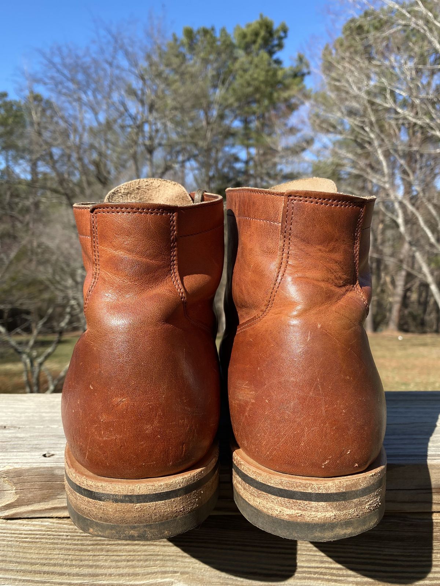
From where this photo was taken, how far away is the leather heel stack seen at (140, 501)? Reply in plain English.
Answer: About 22.2 cm from the camera.
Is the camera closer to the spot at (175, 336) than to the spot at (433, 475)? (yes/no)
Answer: Yes.
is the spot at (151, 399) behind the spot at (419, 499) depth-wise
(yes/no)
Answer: No.
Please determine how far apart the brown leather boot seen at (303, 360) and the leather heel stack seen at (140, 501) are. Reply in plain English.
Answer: Approximately 10.0 cm.
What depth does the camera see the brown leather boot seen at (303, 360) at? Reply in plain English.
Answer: The depth is 24.0 cm.
